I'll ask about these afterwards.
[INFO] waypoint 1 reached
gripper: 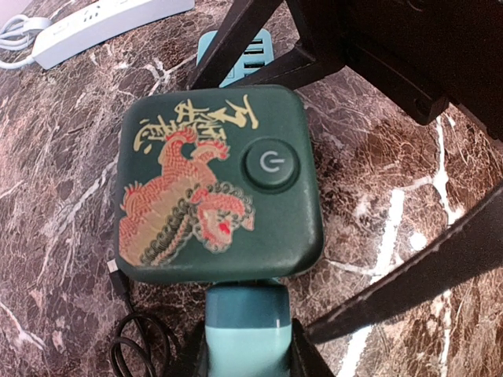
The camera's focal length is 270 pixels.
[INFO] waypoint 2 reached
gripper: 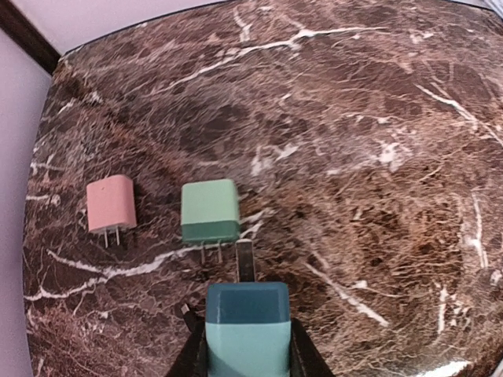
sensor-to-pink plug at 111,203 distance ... 20.4 centimetres
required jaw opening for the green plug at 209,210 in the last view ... 4.3 centimetres
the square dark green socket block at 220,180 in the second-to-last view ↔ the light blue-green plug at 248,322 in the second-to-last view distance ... 4.2 centimetres
